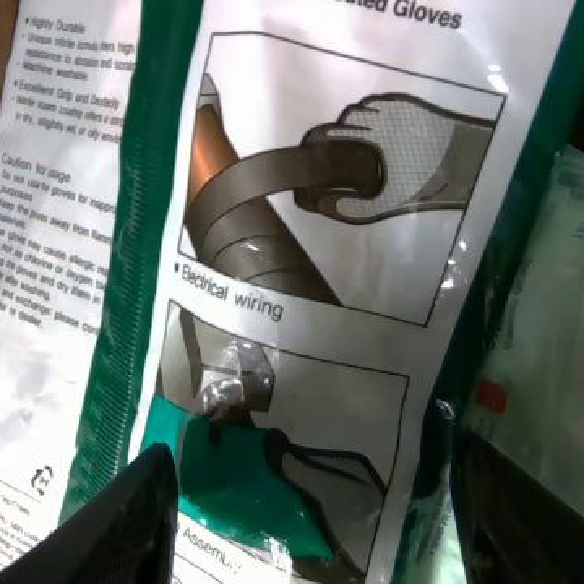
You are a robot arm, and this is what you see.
Give the straight-line distance between the packet at (343, 124) and the tool tip. approximately 2.4 inches
